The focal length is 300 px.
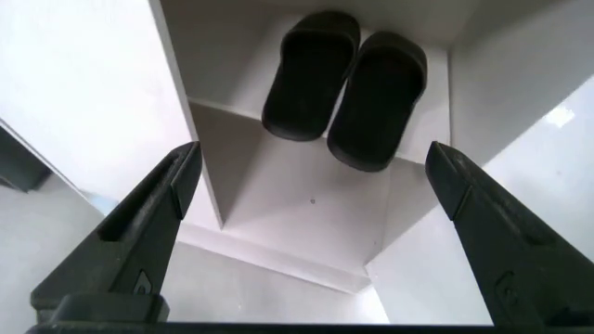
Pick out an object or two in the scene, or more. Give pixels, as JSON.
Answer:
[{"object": "black slippers", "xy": [372, 93]}]

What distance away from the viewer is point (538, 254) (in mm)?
75

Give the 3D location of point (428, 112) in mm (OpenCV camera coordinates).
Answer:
(158, -64, 361)

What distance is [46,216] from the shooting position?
0.52 meters

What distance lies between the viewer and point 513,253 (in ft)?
0.26

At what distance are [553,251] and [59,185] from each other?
2.284ft

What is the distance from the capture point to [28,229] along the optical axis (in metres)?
0.50

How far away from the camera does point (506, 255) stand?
0.08 m

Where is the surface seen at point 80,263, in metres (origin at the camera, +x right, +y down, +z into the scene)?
(-0.049, 0.023, 0.069)

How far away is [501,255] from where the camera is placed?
0.280ft

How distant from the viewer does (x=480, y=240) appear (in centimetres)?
9.5

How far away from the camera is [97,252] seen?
0.235ft
